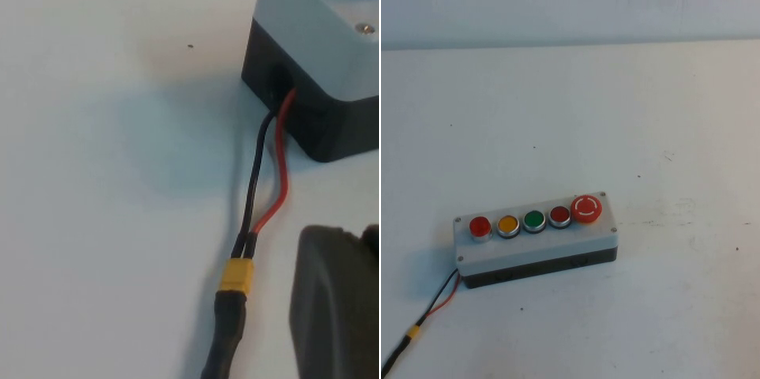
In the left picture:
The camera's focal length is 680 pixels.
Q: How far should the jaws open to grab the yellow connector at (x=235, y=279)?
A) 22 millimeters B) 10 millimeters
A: B
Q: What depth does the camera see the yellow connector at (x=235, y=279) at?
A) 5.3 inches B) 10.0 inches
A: B
